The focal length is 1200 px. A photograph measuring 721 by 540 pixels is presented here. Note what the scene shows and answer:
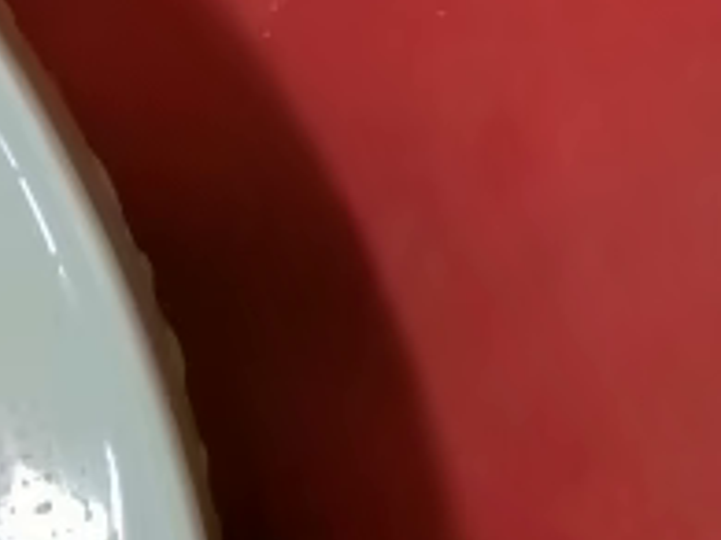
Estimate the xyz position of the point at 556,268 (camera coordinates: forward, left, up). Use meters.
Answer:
(0.090, -0.014, 0.000)

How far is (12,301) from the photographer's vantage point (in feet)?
0.327

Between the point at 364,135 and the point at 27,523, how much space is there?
0.046 m

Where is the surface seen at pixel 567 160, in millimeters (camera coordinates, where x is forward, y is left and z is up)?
(88, -15, 8)

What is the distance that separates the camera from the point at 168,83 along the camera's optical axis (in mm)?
92

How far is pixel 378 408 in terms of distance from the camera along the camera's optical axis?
0.313ft

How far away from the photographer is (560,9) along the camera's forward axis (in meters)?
0.085

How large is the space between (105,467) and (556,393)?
0.124 ft

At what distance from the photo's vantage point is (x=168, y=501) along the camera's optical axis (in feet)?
0.322

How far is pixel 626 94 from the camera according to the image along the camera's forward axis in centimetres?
8.6

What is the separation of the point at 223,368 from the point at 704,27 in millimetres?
44

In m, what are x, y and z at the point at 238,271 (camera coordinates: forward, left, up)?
(0.095, 0.010, 0.000)

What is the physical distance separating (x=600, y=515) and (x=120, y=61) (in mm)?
50

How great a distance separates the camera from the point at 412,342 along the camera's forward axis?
9.4 cm

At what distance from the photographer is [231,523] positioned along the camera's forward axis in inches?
3.98

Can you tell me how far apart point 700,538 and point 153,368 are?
43 millimetres

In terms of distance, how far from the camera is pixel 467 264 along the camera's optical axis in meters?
0.091
